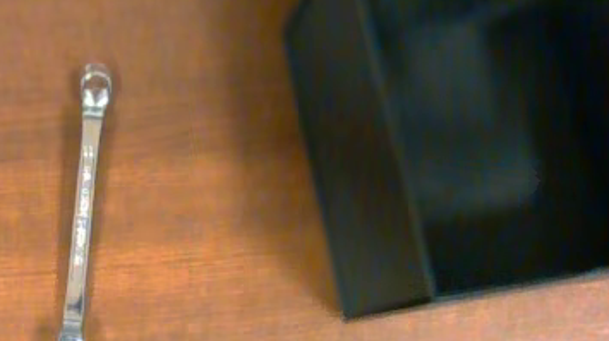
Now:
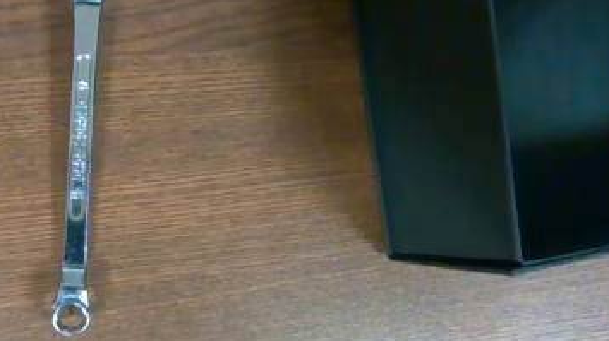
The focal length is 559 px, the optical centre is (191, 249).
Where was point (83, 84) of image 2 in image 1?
[87, 177]
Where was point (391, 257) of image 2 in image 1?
[345, 321]
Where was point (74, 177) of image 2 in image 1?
[76, 249]
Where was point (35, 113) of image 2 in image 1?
[48, 199]
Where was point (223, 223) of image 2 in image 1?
[200, 289]
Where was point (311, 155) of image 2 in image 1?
[272, 235]
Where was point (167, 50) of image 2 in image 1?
[154, 153]
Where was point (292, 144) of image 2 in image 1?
[256, 227]
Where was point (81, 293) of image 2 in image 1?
out of view
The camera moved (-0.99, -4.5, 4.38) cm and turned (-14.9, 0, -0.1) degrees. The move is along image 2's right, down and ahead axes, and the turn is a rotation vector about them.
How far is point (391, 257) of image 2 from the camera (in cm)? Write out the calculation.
Match in image 1: (345, 321)
Lens distortion: small
Corrected for the turn = (345, 321) rotated by (14.9, 0, 0.1) degrees = (345, 175)
Shift in y = 175 - 257 = -82 px
Pixels from centre = 175 - 249 = -74 px
Depth = (focal length · move down - pixels from centre · move ahead) / shift = (559 · (-4.5) - (-74) · 4.38) / (-82) = (-2515.5 - (-324.12)) / (-82) = -2191.38 / (-82) = 26.7 cm
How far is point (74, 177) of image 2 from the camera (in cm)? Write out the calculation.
Match in image 1: (76, 249)
Lens distortion: small
Corrected for the turn = (76, 249) rotated by (14.9, 0, 0.1) degrees = (72, 100)
Shift in y = 100 - 177 = -77 px
Pixels from centre = 100 - 249 = -149 px
Depth = (focal length · move down - pixels from centre · move ahead) / shift = (559 · (-4.5) - (-149) · 4.38) / (-77) = (-2515.5 - (-652.62)) / (-77) = -1862.88 / (-77) = 24.2 cm
